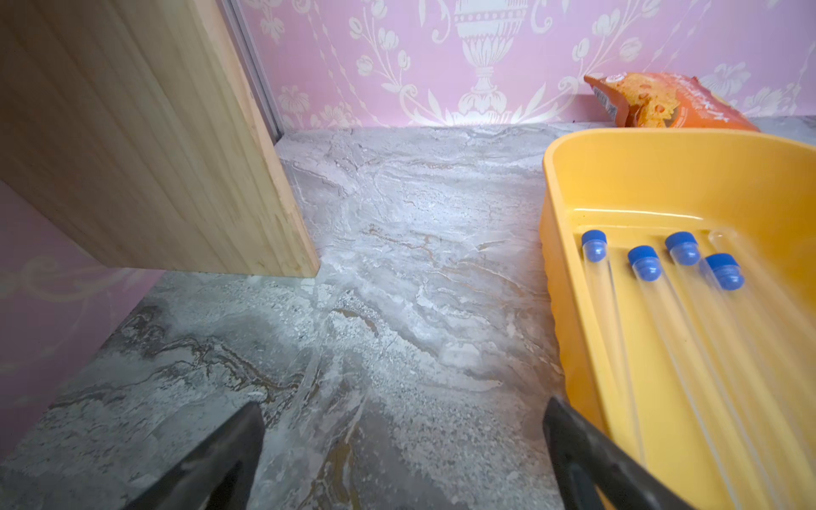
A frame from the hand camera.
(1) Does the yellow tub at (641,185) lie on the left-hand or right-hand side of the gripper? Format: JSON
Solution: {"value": "right"}
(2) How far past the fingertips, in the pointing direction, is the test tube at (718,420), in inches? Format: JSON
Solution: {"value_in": 1.0}
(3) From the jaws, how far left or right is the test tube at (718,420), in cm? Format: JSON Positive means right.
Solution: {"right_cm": 15.2}
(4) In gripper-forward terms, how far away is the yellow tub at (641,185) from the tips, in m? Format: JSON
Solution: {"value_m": 0.166}
